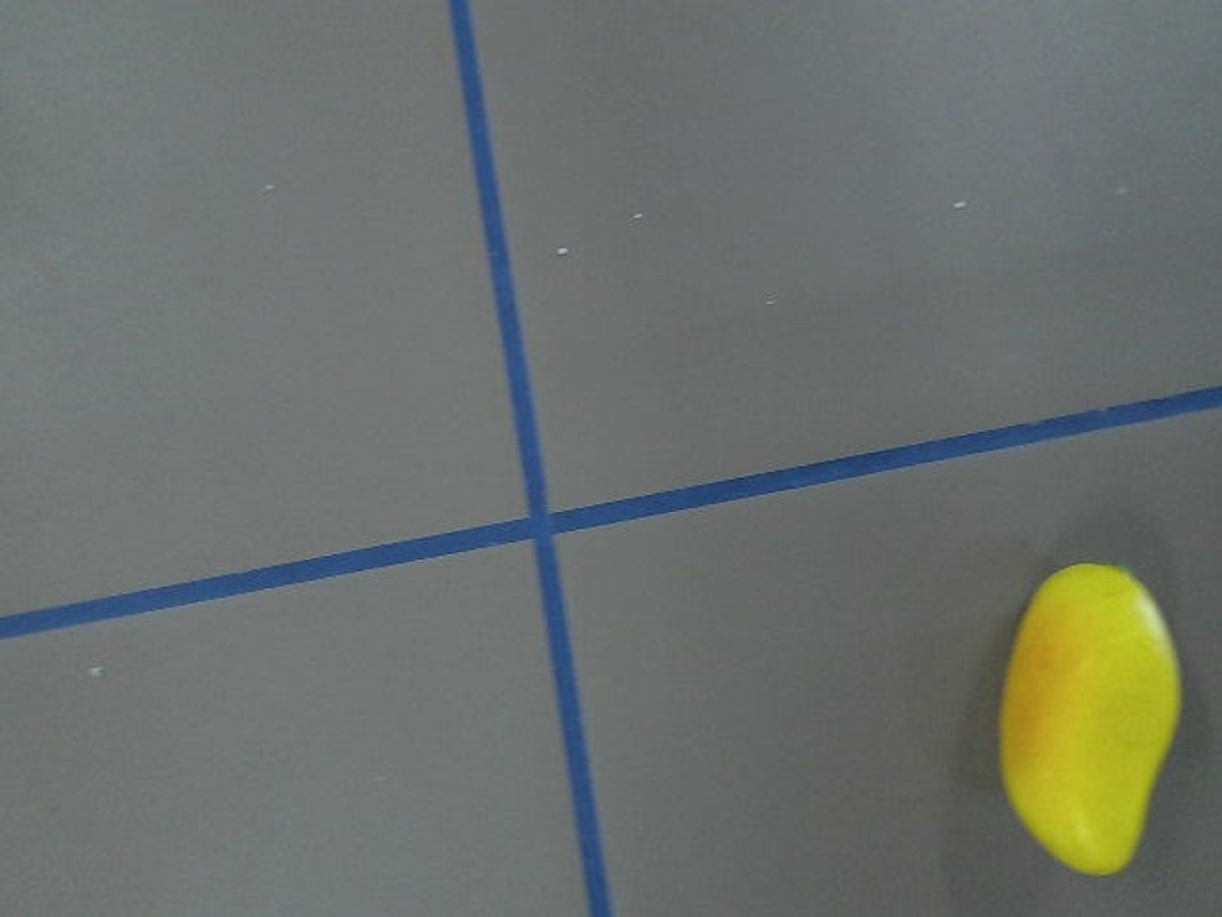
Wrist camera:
Tip to tip, the mango at (1093, 677) measures about 0.123 metres.
Along the camera's viewing axis, the mango at (1093, 677) is 0.355 metres out.
